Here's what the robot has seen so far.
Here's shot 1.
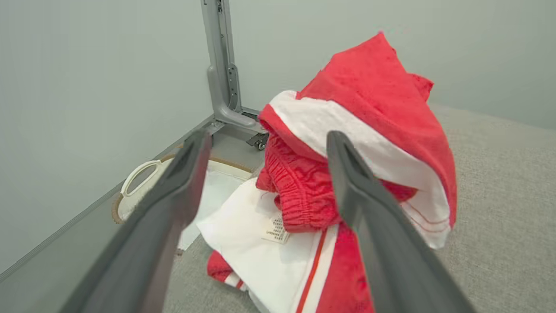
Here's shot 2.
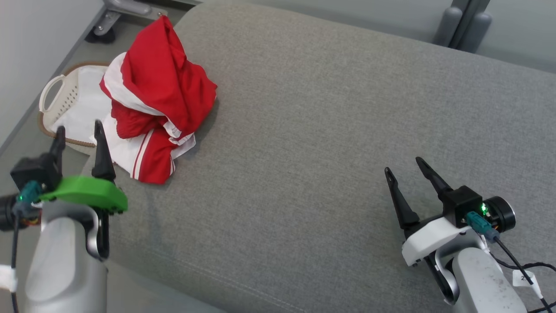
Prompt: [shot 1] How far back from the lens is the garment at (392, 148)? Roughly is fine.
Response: 165 mm.

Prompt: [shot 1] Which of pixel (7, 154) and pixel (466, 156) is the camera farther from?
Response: Pixel (7, 154).

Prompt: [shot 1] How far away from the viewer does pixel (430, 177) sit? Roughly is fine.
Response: 165 mm.

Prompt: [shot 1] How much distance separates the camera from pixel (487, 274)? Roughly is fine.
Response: 234 mm.

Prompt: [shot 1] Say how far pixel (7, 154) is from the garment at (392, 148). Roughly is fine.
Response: 642 mm.

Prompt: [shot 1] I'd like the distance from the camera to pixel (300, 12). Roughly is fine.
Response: 733 mm.

